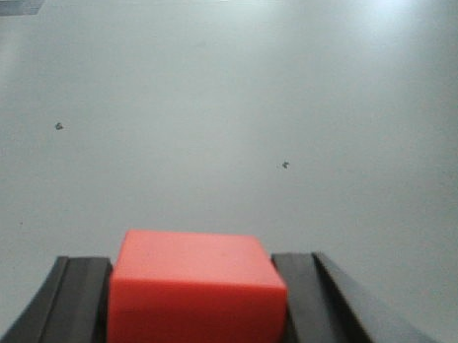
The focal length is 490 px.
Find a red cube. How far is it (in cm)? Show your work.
Location: (196, 324)
Opposite edges: (106, 318), (284, 323)
Apparent span = √((284 − 106)² + (323 − 318)²) = 178 px
Real span ≈ 3.3 cm
Distance from the camera = focal length × real span ÷ apparent span = 490 × 3.3 ÷ 178 = 9.1 cm
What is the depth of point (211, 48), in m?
1.877
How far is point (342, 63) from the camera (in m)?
1.729
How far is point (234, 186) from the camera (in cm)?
141.5
